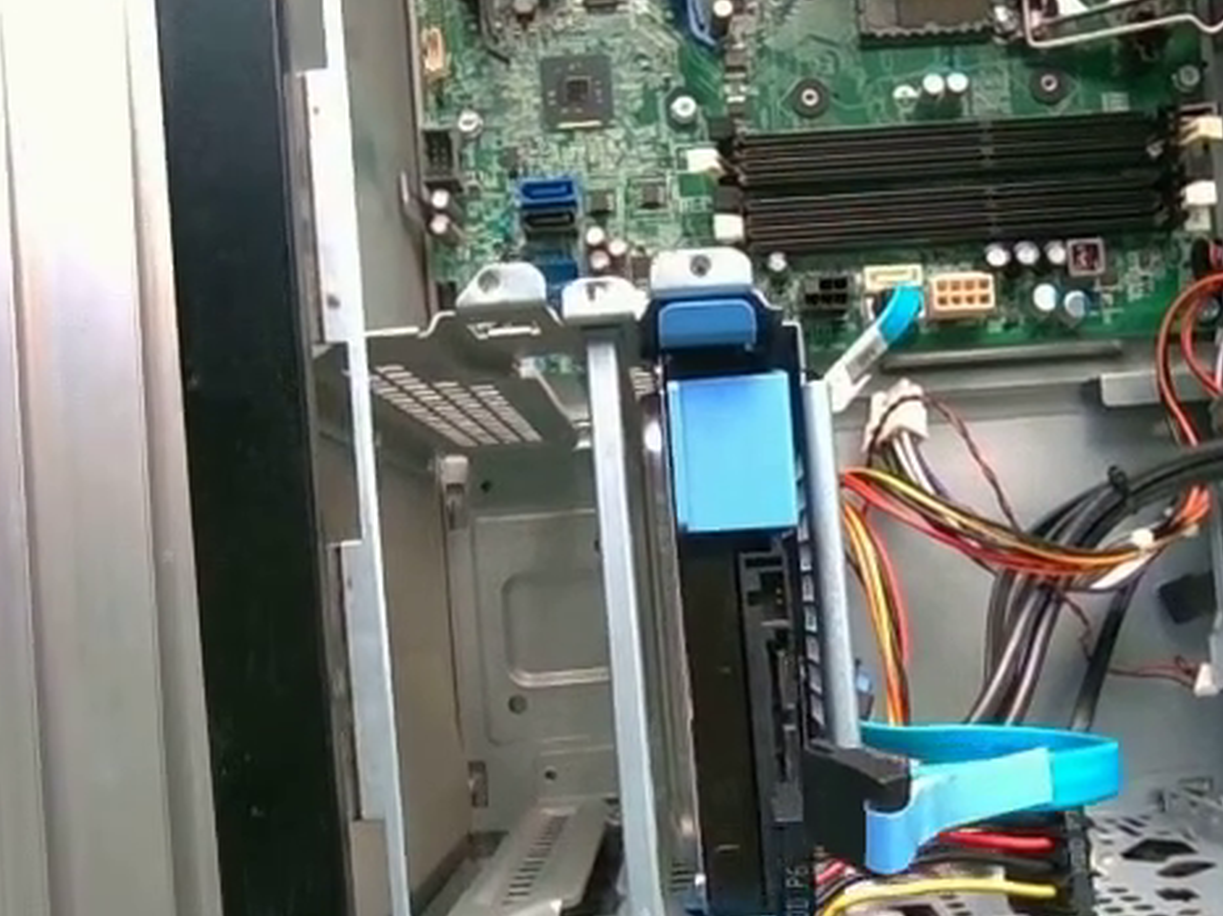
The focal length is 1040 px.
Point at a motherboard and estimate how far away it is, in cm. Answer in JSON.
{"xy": [820, 101], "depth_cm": 32.1}
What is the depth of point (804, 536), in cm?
18.5
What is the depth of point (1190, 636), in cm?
33.7
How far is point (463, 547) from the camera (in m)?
0.33
